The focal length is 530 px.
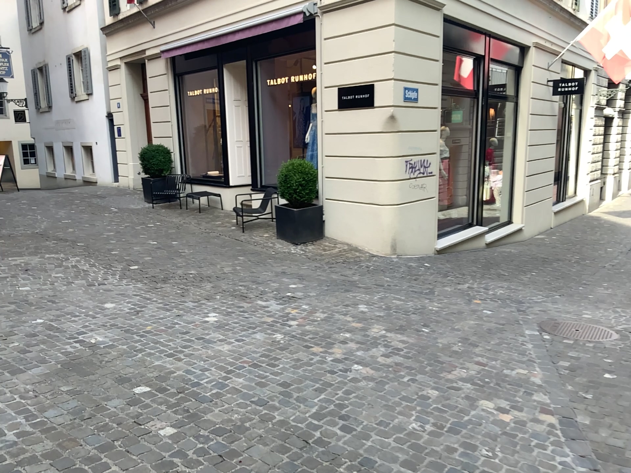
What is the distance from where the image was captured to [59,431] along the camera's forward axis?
2.71 meters

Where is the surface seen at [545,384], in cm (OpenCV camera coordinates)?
(167, 105, 375)

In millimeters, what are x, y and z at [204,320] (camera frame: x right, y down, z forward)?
(-953, 754, 4758)

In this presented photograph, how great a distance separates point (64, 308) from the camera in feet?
15.9

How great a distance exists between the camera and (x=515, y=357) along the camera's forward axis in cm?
432

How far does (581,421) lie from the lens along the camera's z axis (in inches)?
125

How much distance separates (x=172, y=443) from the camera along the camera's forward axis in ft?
8.76

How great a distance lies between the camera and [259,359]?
12.7 feet

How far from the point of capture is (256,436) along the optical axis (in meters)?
2.79

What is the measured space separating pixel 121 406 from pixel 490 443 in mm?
2083

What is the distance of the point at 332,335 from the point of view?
14.9 ft

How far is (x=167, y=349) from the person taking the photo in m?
3.98

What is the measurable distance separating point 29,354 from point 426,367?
2862 millimetres

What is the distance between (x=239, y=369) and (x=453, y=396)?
1457 millimetres

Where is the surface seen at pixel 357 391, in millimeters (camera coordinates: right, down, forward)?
(307, 1008, 3428)
